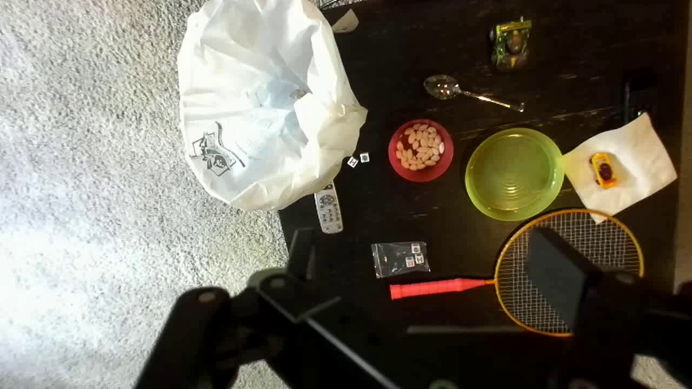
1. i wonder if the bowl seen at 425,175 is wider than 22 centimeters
nope
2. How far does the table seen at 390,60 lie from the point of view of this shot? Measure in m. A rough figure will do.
0.75 meters
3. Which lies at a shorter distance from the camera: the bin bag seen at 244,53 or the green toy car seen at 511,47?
the bin bag
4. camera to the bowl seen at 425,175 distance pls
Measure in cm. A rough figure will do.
80 centimeters
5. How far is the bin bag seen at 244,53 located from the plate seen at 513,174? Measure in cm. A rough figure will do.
55 centimeters
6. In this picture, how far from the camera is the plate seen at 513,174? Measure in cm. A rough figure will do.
79 centimeters
